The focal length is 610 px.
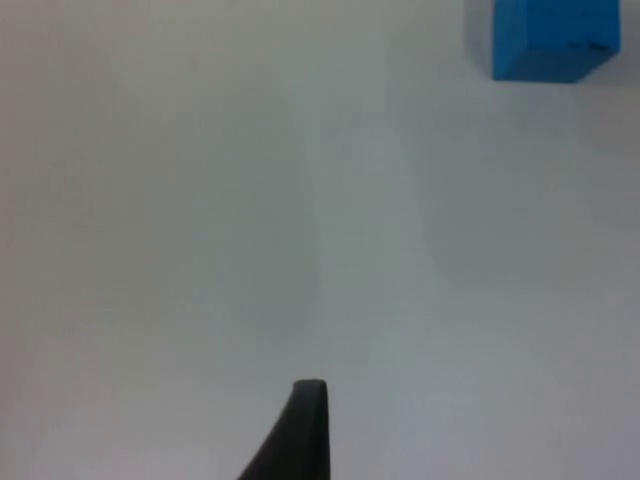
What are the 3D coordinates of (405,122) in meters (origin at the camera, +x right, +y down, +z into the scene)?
(0.046, -0.073, 0.348)

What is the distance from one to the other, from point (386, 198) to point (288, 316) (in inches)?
3.35

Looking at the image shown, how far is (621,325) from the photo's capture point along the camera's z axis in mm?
344

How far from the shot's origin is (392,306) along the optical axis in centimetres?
33.5

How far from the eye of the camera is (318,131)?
343 mm

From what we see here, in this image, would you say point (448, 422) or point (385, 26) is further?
point (385, 26)

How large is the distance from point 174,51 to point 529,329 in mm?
249

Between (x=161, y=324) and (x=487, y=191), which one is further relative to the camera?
(x=487, y=191)

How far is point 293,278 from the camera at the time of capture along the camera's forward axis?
333 mm

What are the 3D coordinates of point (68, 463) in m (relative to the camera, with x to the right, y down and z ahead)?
(-0.130, 0.108, 0.315)

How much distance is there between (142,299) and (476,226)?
0.611ft

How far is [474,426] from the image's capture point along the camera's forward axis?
33.2cm

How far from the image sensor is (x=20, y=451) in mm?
313

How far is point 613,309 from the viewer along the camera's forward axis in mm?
345

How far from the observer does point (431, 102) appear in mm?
350

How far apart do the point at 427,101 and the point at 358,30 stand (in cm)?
5.7

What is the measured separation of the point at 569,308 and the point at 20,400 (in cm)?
29.5

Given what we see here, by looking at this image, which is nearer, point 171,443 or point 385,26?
point 171,443

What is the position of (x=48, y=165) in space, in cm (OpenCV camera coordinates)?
(-14.7, -4.6, 33.0)

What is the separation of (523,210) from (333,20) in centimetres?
15.3

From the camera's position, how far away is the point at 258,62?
346mm
